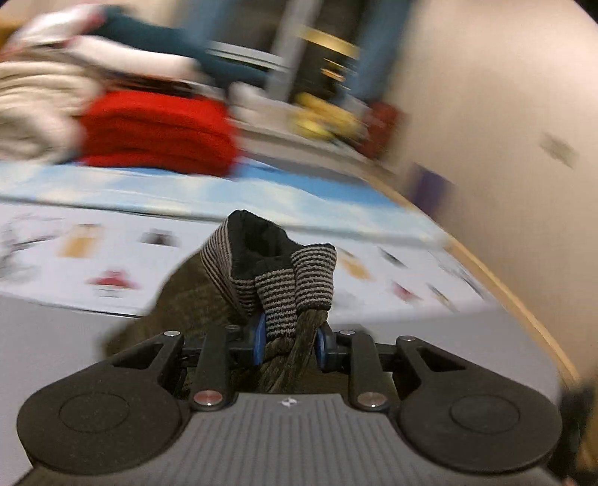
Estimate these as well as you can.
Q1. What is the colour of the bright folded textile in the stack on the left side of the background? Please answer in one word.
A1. Red

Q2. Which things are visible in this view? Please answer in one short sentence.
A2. A black gripper, a dark garment with striped ribbed trim, a patterned white surface, stacked folded textiles, a window and a pale wall are visible.

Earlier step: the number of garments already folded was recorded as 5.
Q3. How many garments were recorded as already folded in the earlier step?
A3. 5 garments

Q4. What is the distance between point [95, 263] and the spot at pixel [283, 277], measured point to point? Use a full sentence.
A4. Between point [95, 263] and the spot at pixel [283, 277], the distance is 44.9 centimetres.

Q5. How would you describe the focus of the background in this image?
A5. The background is blurred.

